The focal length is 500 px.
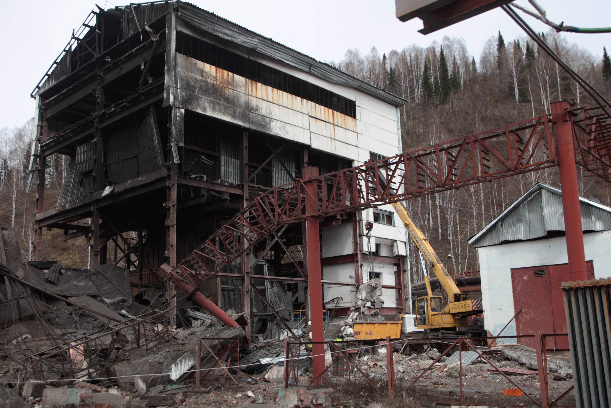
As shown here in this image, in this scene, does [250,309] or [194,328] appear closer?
[194,328]

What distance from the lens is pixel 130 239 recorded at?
3506 cm

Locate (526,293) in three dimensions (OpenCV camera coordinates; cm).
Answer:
(894, 363, 2050)

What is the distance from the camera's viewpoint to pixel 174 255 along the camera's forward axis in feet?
67.9

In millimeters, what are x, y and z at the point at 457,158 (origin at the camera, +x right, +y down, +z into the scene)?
(3980, -1184, 13221)

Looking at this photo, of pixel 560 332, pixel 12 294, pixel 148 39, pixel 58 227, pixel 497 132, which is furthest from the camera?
pixel 58 227

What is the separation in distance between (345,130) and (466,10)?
1016 inches

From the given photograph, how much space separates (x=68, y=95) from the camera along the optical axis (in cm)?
2754

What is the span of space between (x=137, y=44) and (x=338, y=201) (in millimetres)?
15180

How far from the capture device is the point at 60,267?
21150 millimetres

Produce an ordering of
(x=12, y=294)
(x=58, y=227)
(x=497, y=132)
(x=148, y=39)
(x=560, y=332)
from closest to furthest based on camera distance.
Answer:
(x=497, y=132), (x=12, y=294), (x=560, y=332), (x=148, y=39), (x=58, y=227)

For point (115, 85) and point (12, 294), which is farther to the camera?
point (115, 85)

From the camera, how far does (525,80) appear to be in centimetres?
7454

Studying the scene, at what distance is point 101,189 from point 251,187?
7.65 m

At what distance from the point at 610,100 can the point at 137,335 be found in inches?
2555

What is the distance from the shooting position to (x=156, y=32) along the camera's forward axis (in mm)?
23966

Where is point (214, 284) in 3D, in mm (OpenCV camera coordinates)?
(-4498, 4003, 24988)

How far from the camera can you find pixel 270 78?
2585 centimetres

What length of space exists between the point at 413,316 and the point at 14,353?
20438 millimetres

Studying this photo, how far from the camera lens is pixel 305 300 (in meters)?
26.7

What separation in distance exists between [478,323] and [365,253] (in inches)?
308

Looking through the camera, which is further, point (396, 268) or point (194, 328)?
point (396, 268)

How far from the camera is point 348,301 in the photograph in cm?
2780
